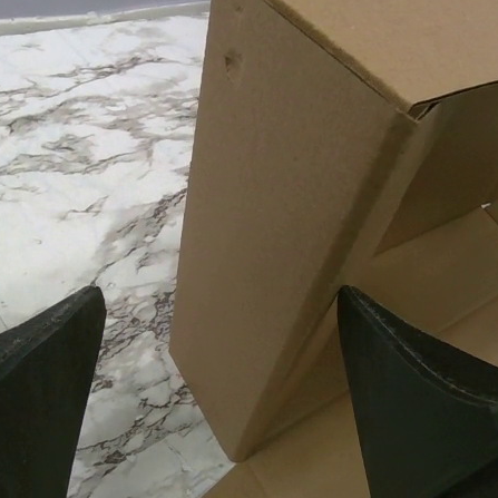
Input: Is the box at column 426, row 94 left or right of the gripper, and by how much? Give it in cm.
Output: 3.9 centimeters to the right
